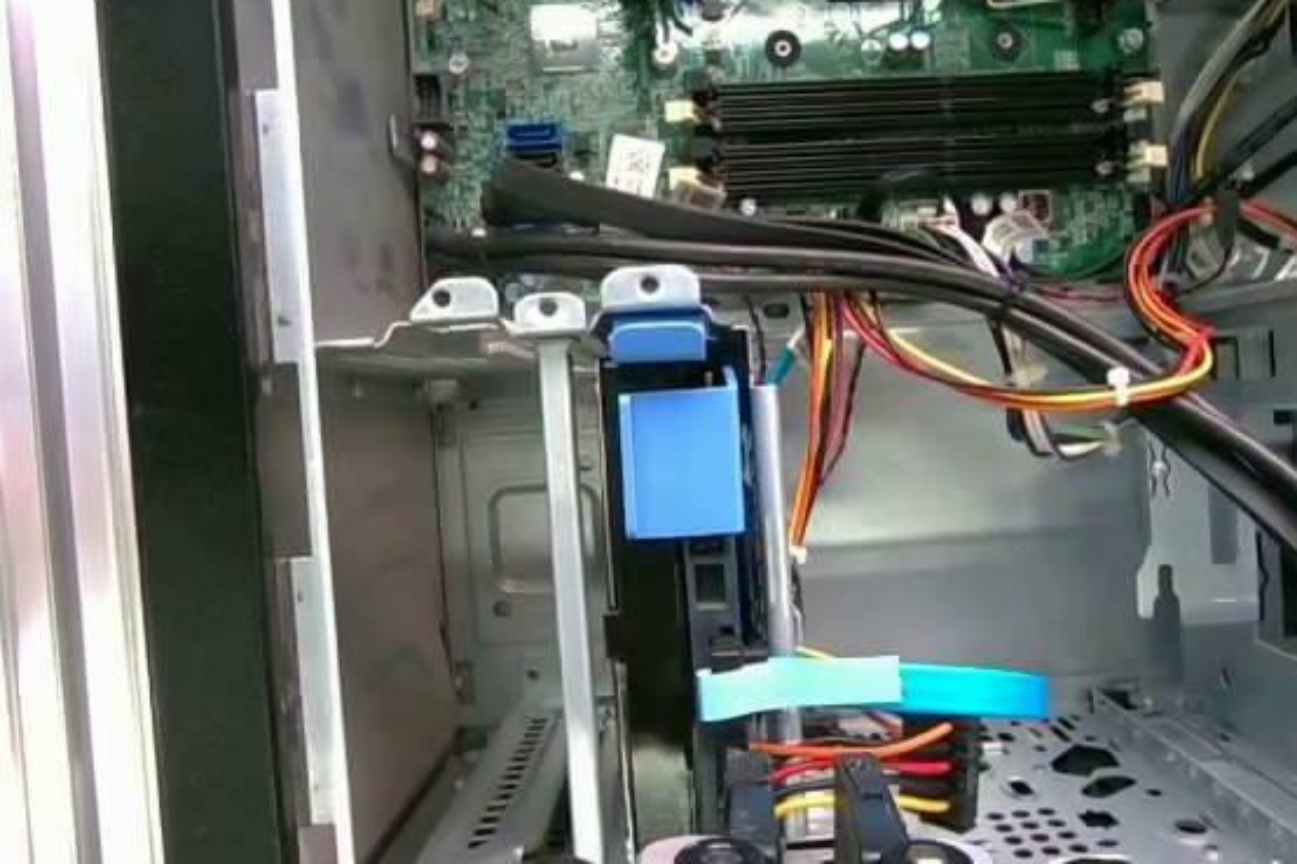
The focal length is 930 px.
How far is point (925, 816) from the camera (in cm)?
17.7
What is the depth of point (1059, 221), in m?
0.310
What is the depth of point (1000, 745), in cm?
29.9
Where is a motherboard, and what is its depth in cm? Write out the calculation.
Location: (745, 29)
Edge pixels: (411, 28), (1142, 71)
Apparent size = √((1142 - 411)² + (71 - 28)²) = 732 px
Actual size ≈ 24.0 cm
Distance from the camera = focal length · actual size / apparent size = 930 · 24.0 / 732 = 30.5 cm
